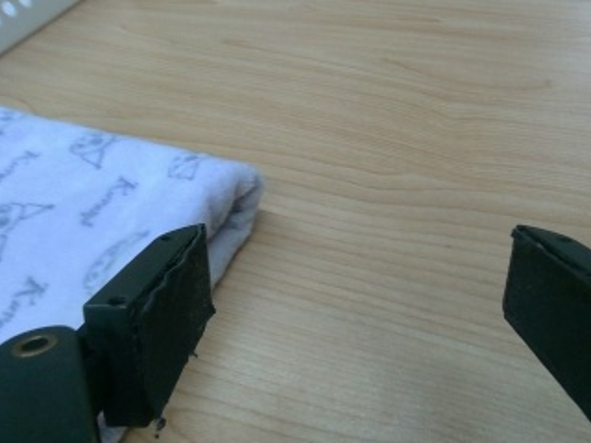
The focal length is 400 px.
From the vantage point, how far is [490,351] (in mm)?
133

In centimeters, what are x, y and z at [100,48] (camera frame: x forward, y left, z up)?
(29.8, 14.0, 12.5)

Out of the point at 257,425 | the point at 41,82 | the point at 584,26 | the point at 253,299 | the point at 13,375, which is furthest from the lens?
the point at 41,82

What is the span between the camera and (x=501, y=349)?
0.435 feet

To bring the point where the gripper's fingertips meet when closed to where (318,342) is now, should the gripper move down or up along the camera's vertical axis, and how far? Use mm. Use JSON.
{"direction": "down", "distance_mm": 37}

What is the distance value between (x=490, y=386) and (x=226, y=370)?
0.292 ft

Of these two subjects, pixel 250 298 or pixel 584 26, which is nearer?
pixel 250 298

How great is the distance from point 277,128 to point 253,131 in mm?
13

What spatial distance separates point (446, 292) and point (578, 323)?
8.0 cm

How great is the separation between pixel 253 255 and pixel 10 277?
0.09 metres

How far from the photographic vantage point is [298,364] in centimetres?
14.0

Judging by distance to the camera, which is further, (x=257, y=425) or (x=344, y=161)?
(x=344, y=161)

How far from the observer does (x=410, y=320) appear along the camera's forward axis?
0.472 feet

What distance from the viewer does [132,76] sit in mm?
270

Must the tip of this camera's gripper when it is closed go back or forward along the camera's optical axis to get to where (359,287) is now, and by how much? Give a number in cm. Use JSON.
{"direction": "forward", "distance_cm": 4.4}

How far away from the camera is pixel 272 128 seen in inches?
8.69

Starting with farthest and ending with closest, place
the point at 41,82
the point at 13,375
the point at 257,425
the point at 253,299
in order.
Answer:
the point at 41,82 → the point at 253,299 → the point at 257,425 → the point at 13,375

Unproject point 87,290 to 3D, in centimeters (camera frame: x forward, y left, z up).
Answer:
(13.8, 6.9, -2.3)

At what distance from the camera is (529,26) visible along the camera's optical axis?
25.5 centimetres

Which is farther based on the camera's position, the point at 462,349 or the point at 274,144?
the point at 274,144

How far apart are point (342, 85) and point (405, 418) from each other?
18.2cm

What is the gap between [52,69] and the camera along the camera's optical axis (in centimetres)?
28.8

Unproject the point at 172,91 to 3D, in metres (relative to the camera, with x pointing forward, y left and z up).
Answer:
(0.253, 0.075, 0.081)

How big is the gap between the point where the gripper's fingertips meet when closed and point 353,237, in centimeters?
5.9

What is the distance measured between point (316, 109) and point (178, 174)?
9.8 centimetres

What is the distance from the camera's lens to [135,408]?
0.224 feet

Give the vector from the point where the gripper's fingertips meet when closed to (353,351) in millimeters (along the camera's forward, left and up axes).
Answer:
(28, -4, -39)
